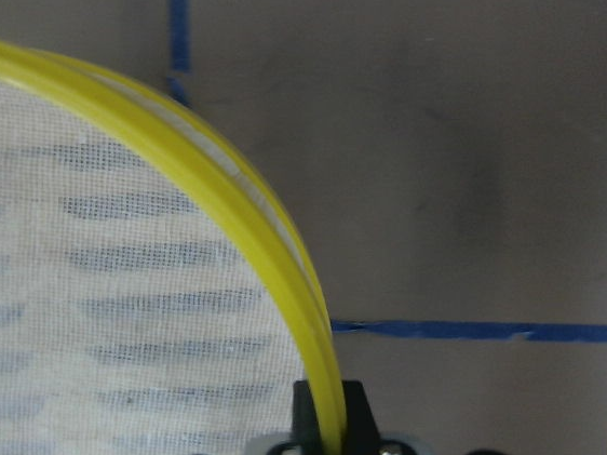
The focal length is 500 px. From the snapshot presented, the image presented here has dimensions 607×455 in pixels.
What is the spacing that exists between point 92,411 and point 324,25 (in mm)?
202

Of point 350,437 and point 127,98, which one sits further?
point 350,437

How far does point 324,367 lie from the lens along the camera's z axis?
12.3cm

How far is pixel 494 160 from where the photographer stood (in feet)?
0.852

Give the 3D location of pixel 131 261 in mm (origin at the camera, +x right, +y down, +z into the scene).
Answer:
(-51, 10, 148)

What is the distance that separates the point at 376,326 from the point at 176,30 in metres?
0.186

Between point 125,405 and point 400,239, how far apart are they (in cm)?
16.1

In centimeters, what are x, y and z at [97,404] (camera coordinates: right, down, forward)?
(-6.5, 5.6, 15.7)

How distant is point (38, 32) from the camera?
256 mm

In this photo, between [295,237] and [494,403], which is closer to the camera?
[295,237]

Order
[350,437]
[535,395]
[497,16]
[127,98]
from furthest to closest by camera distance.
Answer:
[535,395] → [497,16] → [350,437] → [127,98]

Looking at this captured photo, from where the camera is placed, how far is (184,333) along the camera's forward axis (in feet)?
0.498

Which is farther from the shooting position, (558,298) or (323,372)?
(558,298)

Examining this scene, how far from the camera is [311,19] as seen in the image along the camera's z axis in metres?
0.253

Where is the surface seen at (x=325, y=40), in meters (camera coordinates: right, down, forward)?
(0.011, -0.094, 0.254)

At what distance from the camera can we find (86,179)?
142 millimetres

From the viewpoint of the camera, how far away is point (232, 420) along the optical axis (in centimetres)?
15.4

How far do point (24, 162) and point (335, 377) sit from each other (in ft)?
0.344

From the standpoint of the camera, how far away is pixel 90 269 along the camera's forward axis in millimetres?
149

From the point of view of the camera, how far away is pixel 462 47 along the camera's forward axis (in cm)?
25.3

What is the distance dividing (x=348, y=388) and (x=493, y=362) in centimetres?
15.4

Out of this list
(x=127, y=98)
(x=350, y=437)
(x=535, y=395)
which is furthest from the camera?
(x=535, y=395)

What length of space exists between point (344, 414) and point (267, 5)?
0.666ft
